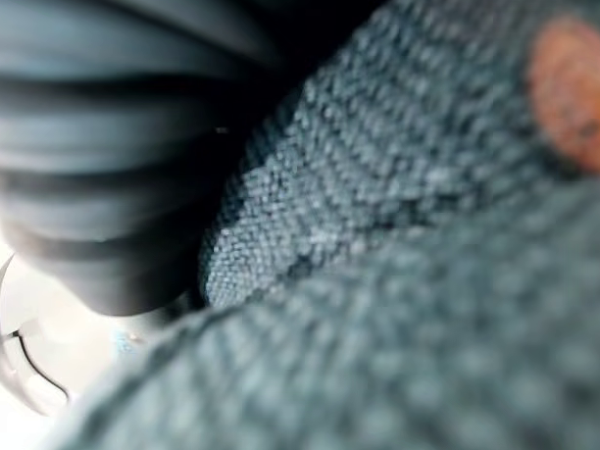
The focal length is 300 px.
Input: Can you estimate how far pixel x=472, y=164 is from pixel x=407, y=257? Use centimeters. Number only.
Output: 3
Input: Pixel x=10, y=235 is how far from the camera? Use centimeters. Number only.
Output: 7
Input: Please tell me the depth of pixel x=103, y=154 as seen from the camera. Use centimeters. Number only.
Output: 6
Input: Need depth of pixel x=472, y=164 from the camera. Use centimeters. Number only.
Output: 8
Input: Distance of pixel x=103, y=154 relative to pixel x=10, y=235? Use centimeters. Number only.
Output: 4
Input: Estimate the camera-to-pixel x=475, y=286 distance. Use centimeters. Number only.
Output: 6
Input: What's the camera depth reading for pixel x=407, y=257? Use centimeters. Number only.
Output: 8
